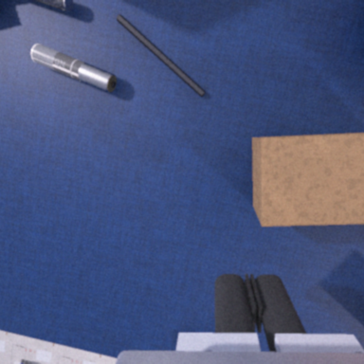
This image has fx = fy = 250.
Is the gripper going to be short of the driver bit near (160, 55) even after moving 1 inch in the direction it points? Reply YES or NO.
YES
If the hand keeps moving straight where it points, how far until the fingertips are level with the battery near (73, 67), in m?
Roughly 0.043 metres.
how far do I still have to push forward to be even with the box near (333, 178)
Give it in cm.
Approximately 1.0 centimetres.
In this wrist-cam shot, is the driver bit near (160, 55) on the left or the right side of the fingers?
Easy: left.
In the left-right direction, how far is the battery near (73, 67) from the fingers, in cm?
9.0 centimetres left, approximately.
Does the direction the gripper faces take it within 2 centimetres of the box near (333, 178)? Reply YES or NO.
NO
